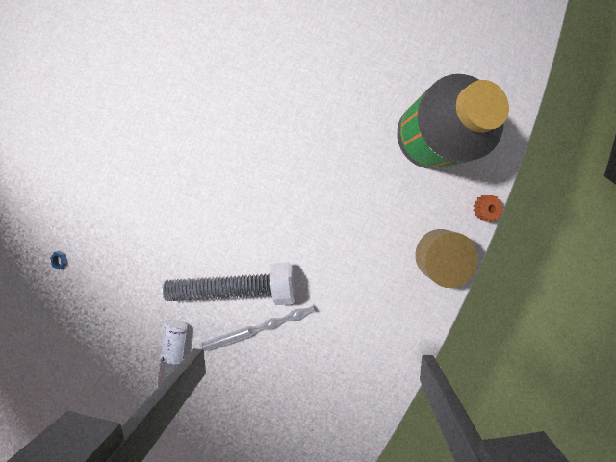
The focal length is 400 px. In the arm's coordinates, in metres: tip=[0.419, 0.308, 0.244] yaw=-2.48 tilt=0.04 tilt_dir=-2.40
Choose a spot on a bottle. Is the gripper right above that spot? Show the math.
Bottle: pixel (453, 122)
Spot straight below the gripper: (316, 258)
Error right in the picture ≈ 0.084 m
Error up in the picture ≈ 0.100 m
Picture right, in the arm's axes = (cos(yaw), sin(yaw)) = (cos(-2.48), sin(-2.48)) = (-0.789, -0.614)
Picture up, in the arm's axes = (-sin(yaw), cos(yaw)) = (0.614, -0.789)
Move = error right × picture right + error up × picture up = 0.084 × (-0.789, -0.614) + 0.100 × (0.614, -0.789) = (-0.005, -0.130) m
New position = tip + move = (0.419, 0.308) + (-0.005, -0.130) = (0.414, 0.178) m
Distance to move = √((-0.005)² + (-0.130)²) = 0.130 m
Lined up (within 0.02 m)? 0.130 ≥ 0.02, so no
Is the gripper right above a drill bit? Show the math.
Drill bit: pixel (254, 329)
Spot straight below the gripper: (316, 258)
Error right in the picture ≈ -0.055 m
Error up in the picture ≈ -0.064 m
Picture right, in the arm's axes = (cos(yaw), sin(yaw)) = (cos(-2.48), sin(-2.48)) = (-0.789, -0.614)
Picture up, in the arm's axes = (-sin(yaw), cos(yaw)) = (0.614, -0.789)
Move = error right × picture right + error up × picture up = -0.055 × (-0.789, -0.614) + (-0.064) × (0.614, -0.789) = (0.004, 0.084) m
New position = tip + move = (0.419, 0.308) + (0.004, 0.084) = (0.423, 0.392) m
Distance to move = √(0.004² + 0.084²) = 0.084 m
Lined up (within 0.02 m)? 0.084 ≥ 0.02, so no
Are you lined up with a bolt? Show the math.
Bolt: pixel (235, 287)
Spot straight below the gripper: (316, 258)
Error right in the picture ≈ -0.067 m
Error up in the picture ≈ -0.021 m
Picture right, in the arm's axes = (cos(yaw), sin(yaw)) = (cos(-2.48), sin(-2.48)) = (-0.789, -0.614)
Picture up, in the arm's axes = (-sin(yaw), cos(yaw)) = (0.614, -0.789)
Move = error right × picture right + error up × picture up = -0.067 × (-0.789, -0.614) + (-0.021) × (0.614, -0.789) = (0.040, 0.058) m
New position = tip + move = (0.419, 0.308) + (0.040, 0.058) = (0.459, 0.366) m
Distance to move = √(0.040² + 0.058²) = 0.070 m
Lined up (within 0.02 m)? 0.070 ≥ 0.02, so no
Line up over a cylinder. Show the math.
Cylinder: pixel (447, 257)
Spot straight below the gripper: (316, 258)
Error right in the picture ≈ 0.104 m
Error up in the picture ≈ 0.007 m
Picture right, in the arm's axes = (cos(yaw), sin(yaw)) = (cos(-2.48), sin(-2.48)) = (-0.789, -0.614)
Picture up, in the arm's axes = (-sin(yaw), cos(yaw)) = (0.614, -0.789)
Move = error right × picture right + error up × picture up = 0.104 × (-0.789, -0.614) + 0.007 × (0.614, -0.789) = (-0.078, -0.069) m
New position = tip + move = (0.419, 0.308) + (-0.078, -0.069) = (0.341, 0.239) m
Distance to move = √((-0.078)² + (-0.069)²) = 0.104 m
Already lined up (within 0.02 m)? 0.104 ≥ 0.02, so no
